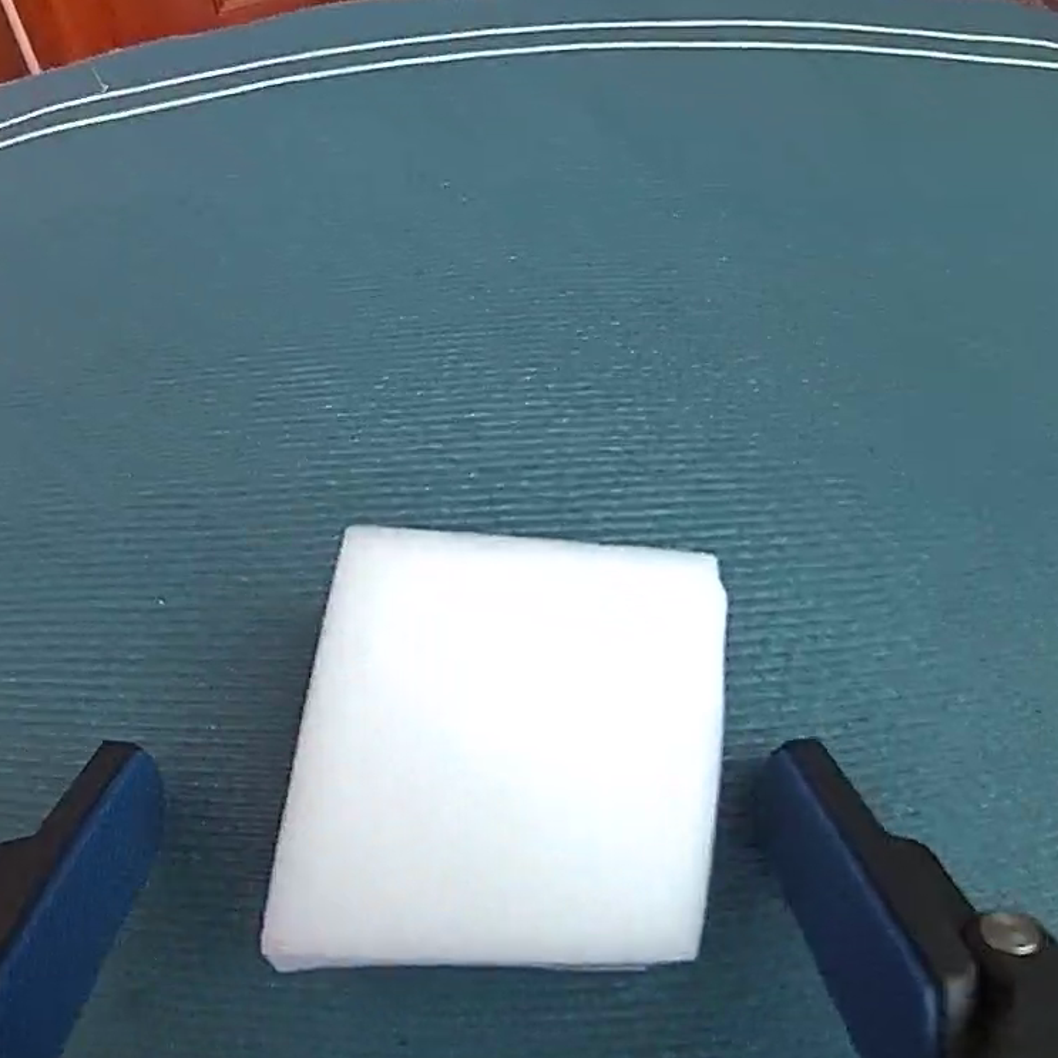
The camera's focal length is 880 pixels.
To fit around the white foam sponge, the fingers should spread 0.048 m.
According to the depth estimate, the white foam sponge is 0.096 m from the camera.
